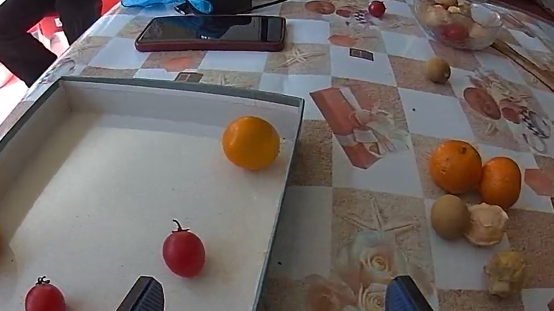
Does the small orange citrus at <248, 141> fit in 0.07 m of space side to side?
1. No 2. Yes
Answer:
2
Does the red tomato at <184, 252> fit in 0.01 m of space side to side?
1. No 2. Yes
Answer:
1
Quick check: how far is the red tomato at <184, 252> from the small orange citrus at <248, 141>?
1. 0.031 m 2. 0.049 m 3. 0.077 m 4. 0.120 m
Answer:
3
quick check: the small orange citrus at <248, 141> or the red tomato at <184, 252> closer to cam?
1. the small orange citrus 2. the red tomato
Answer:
2
